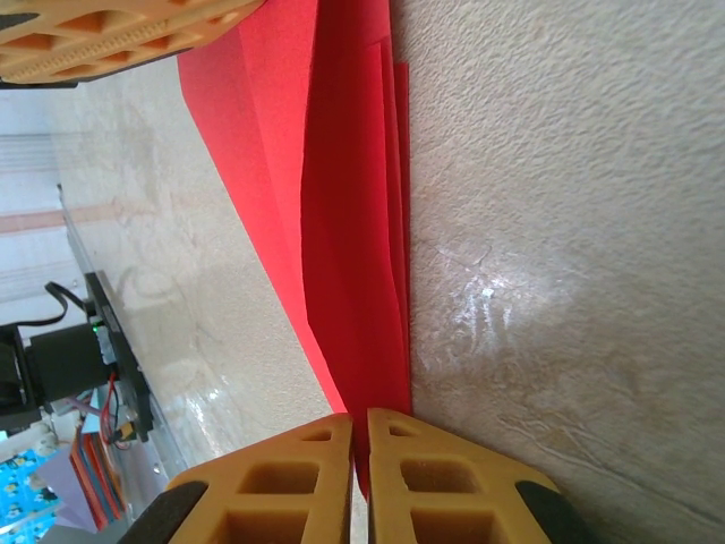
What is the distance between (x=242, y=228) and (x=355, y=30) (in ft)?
0.251

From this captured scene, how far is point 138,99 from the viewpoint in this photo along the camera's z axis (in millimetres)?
196

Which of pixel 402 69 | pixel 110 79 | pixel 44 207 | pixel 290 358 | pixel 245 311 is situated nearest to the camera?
pixel 402 69

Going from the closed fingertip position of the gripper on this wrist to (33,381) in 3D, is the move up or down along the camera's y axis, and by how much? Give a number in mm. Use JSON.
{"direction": "down", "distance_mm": 61}

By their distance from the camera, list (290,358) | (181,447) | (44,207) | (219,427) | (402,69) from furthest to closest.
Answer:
(44,207), (181,447), (219,427), (290,358), (402,69)

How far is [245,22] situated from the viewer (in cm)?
9.1

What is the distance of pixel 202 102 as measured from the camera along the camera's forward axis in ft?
0.449

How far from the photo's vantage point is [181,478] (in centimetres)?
6.5

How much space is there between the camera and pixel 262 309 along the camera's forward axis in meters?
0.137

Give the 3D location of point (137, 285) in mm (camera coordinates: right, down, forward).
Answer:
(-147, 10, 294)

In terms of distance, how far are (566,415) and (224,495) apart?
1.90 inches

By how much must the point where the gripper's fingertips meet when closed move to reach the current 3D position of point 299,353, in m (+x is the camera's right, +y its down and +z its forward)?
(-0.017, -0.011, 0.029)

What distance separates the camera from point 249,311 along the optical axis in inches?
5.71

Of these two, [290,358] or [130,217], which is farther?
[130,217]

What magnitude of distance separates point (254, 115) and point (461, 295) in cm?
7.1

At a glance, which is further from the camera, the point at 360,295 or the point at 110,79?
the point at 110,79

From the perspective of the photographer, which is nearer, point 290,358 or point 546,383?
point 546,383

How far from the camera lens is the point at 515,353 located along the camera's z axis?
65mm

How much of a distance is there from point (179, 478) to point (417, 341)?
1.76 inches

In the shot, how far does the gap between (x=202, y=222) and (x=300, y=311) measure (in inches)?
2.76

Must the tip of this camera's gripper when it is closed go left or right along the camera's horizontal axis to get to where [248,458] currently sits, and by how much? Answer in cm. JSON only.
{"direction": "left", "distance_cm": 1.8}

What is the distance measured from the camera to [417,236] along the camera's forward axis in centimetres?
7.7

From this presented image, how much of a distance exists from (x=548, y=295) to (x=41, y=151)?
693 mm

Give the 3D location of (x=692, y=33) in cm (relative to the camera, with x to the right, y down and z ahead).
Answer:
(3.1, -2.2, 4.2)

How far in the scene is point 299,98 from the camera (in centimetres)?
8.6

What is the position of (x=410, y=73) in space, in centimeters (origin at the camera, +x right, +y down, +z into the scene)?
(0.8, -3.1, 7.0)

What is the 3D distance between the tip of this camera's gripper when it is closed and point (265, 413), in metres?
0.071
